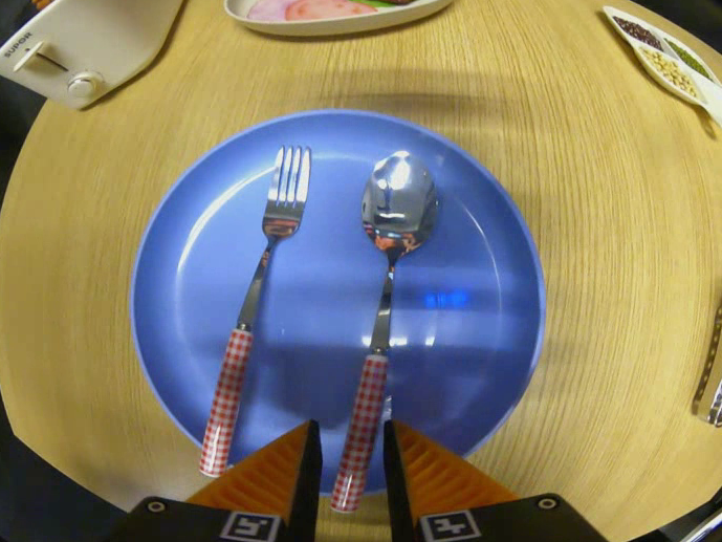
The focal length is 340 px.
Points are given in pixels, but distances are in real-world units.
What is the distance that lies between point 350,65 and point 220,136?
102 mm

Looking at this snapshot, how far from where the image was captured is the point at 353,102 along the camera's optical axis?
188 mm

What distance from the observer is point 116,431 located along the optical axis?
0.195 meters

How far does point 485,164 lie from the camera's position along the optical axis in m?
0.173

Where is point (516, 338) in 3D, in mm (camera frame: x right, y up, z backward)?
(69, -33, -138)

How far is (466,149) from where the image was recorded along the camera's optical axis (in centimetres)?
17.6

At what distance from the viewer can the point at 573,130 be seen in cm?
16.6

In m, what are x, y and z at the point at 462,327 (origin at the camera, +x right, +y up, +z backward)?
(0.049, -0.030, -0.157)

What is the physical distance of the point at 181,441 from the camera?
0.609 ft

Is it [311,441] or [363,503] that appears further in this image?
[363,503]

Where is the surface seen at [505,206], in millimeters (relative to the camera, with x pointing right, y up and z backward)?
(61, 32, -135)

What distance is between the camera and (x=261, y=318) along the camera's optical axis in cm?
17.5

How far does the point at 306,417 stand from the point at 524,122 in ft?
0.760

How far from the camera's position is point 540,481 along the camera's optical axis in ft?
0.488

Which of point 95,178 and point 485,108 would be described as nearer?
point 485,108

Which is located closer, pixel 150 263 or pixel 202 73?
pixel 150 263

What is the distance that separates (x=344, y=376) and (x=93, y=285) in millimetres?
206

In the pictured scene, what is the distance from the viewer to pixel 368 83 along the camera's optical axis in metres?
0.188

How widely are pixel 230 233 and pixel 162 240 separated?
1.54 inches

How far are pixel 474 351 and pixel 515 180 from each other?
0.107 m

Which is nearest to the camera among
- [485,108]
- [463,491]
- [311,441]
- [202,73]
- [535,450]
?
[463,491]

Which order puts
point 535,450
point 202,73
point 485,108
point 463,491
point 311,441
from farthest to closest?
point 202,73 → point 485,108 → point 535,450 → point 311,441 → point 463,491

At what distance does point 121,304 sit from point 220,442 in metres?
0.140
